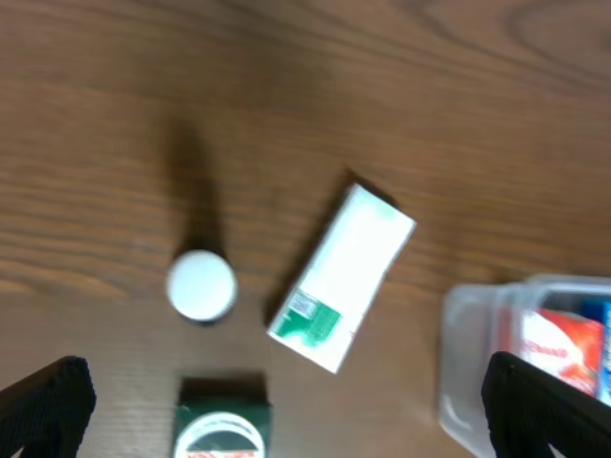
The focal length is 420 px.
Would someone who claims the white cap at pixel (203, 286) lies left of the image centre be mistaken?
no

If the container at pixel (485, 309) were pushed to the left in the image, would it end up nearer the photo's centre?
yes

